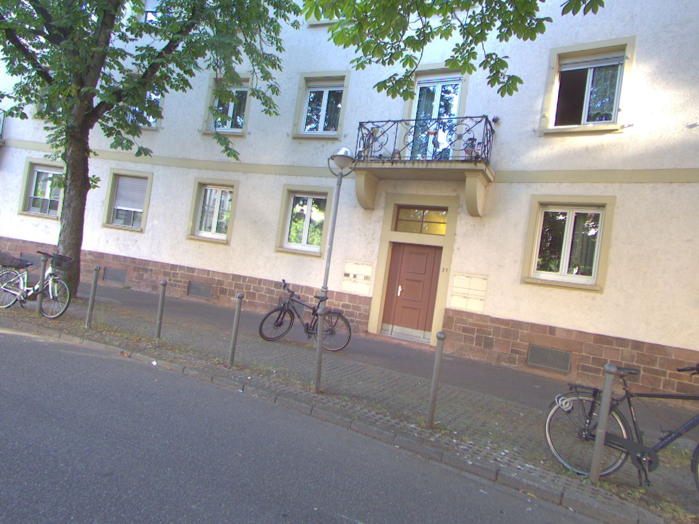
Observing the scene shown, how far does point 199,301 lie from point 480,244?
7904mm

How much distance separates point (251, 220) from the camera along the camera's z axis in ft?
39.7

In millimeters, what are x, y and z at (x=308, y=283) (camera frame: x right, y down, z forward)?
(-1085, 549, 11318)

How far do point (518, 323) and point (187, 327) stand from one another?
22.0 feet

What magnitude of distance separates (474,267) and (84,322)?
25.4 feet

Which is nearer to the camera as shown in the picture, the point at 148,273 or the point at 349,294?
the point at 349,294

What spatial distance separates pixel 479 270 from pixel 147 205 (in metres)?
9.89

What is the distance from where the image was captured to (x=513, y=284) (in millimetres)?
9029

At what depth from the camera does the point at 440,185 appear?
33.0ft

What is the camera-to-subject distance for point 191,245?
1271cm

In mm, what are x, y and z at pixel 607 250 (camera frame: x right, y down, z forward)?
(4919, -205, 8198)

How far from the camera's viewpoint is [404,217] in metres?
11.3

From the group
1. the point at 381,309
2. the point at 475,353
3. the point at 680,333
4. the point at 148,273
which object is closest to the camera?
the point at 680,333

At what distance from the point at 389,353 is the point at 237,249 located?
5.79 metres

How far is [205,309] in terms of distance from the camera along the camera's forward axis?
1141 cm

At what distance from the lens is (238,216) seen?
40.5 ft

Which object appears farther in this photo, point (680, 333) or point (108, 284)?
point (108, 284)

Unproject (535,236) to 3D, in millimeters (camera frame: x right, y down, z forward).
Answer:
(3852, -516, 8922)

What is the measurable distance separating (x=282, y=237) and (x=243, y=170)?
2273 mm

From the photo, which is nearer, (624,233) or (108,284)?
(624,233)

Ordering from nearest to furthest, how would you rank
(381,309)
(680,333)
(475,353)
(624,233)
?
(680,333) < (624,233) < (475,353) < (381,309)

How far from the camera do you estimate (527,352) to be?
28.5ft

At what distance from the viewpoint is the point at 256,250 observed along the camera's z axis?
11986 millimetres
